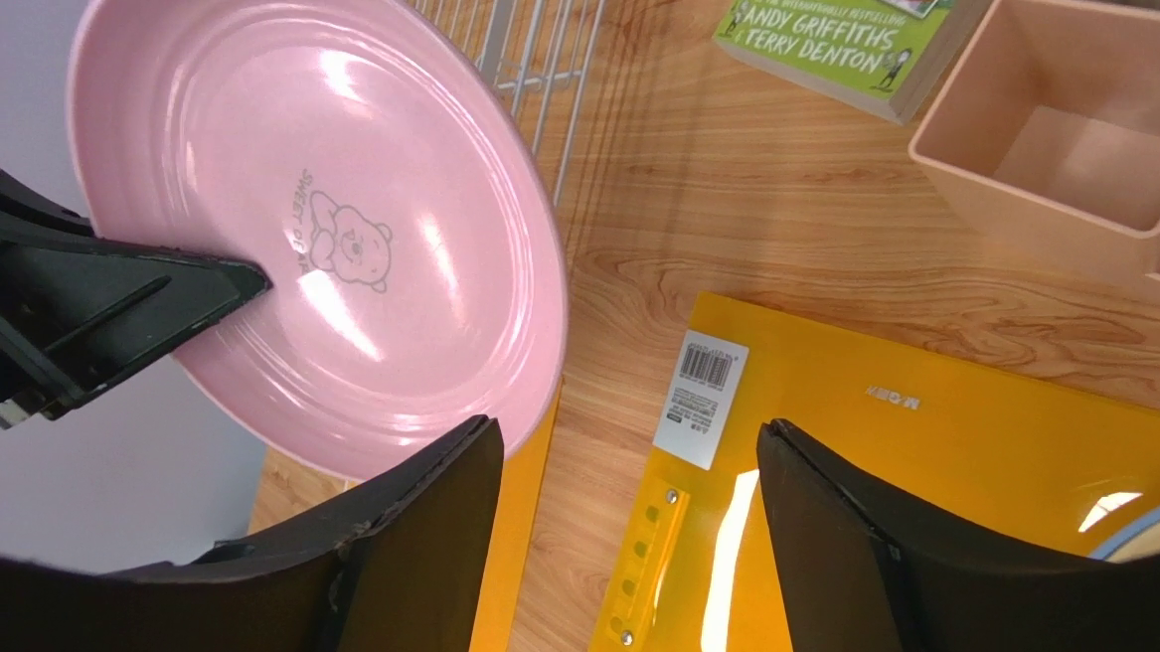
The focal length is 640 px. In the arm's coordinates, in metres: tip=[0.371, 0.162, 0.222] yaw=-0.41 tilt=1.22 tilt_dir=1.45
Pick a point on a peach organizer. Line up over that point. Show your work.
Peach organizer: at (1093, 142)
Going straight down, the gripper lands at: (890, 471)
Gap right in the image ≈ 0.101 m
Gap up in the image ≈ 0.133 m
Image right, in the arm's axes = (cos(yaw), sin(yaw)) = (cos(-0.41), sin(-0.41)) = (0.917, -0.399)
Image up, in the arm's axes = (-sin(yaw), cos(yaw)) = (0.399, 0.917)
Move = gap right × image right + gap up × image up = 0.101 × (0.917, -0.399) + 0.133 × (0.399, 0.917) = (0.146, 0.082) m
Target = tip + move = (0.371, 0.162) + (0.146, 0.082) = (0.517, 0.244) m
Distance to move = √(0.146² + 0.082²) = 0.167 m
Lined up before the move (within 0.02 m)? 0.167 ≥ 0.02, so no
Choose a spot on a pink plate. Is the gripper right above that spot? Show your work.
Pink plate: at (298, 145)
Going straight down, the gripper lands at: (890, 471)
Gap right in the image ≈ -0.127 m
Gap up in the image ≈ 0.109 m
Image right, in the arm's axes = (cos(yaw), sin(yaw)) = (cos(-0.41), sin(-0.41)) = (0.917, -0.399)
Image up, in the arm's axes = (-sin(yaw), cos(yaw)) = (0.399, 0.917)
Move = gap right × image right + gap up × image up = -0.127 × (0.917, -0.399) + 0.109 × (0.399, 0.917) = (-0.073, 0.151) m
Target = tip + move = (0.371, 0.162) + (-0.073, 0.151) = (0.298, 0.313) m
Distance to move = √((-0.073)² + 0.151²) = 0.168 m
Lined up (within 0.02 m)? 0.168 ≥ 0.02, so no
